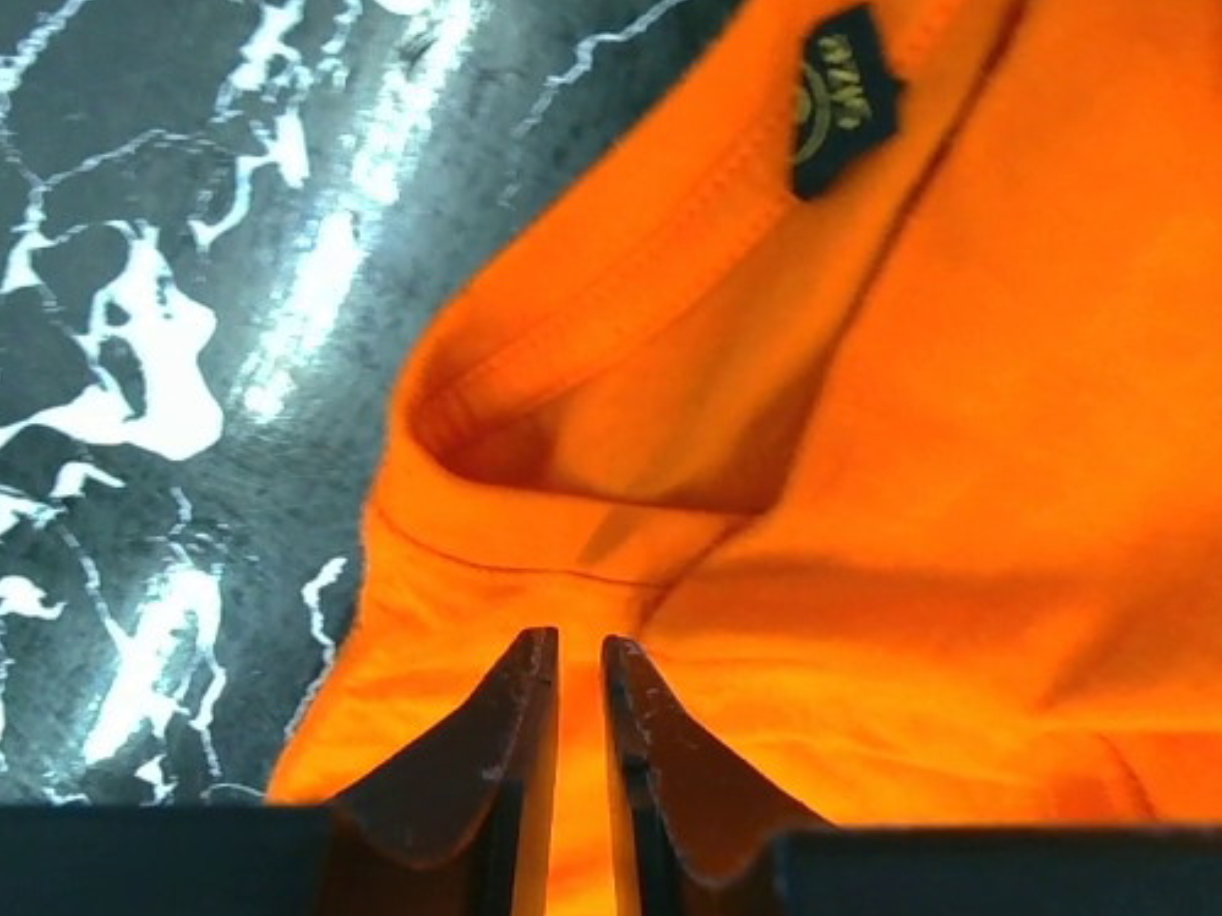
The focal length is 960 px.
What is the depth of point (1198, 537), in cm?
13.1
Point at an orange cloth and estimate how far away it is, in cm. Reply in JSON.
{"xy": [961, 464], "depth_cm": 13.0}
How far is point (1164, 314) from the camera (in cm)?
11.9
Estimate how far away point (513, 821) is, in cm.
8.9
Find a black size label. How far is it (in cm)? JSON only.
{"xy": [846, 108], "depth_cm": 11.8}
